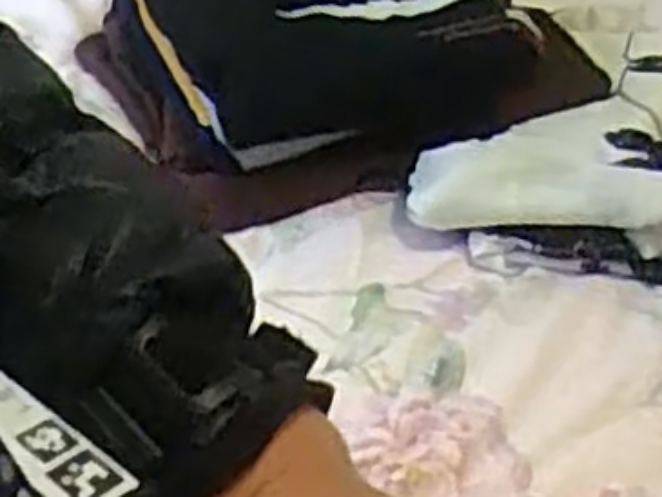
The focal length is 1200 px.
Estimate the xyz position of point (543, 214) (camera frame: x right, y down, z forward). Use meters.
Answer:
(0.118, -0.019, 0.677)

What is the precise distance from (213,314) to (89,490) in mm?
71

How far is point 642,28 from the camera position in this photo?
0.87 m

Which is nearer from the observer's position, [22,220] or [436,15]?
[22,220]

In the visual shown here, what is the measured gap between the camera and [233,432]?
0.33 meters

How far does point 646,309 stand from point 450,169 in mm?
131

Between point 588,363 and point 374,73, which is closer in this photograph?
point 588,363

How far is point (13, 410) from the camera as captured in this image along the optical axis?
12.69 inches

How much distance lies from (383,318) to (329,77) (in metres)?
0.17

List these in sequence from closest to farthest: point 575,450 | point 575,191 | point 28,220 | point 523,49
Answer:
point 28,220
point 575,450
point 575,191
point 523,49

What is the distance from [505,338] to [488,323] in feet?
0.04

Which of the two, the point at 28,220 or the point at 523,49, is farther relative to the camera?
the point at 523,49

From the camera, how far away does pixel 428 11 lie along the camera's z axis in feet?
2.38

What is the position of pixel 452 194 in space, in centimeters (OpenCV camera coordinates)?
(6.8, -3.0, 67.3)

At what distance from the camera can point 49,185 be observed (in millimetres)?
360

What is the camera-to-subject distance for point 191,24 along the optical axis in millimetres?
708

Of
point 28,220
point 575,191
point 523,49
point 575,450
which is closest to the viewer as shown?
point 28,220

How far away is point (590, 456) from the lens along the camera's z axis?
56.9cm

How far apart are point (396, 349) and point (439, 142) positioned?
0.495 feet

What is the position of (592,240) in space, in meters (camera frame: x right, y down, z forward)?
(0.145, -0.005, 0.677)

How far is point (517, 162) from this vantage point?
2.276 feet

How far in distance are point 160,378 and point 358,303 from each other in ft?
0.98

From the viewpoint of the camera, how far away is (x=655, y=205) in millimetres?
676
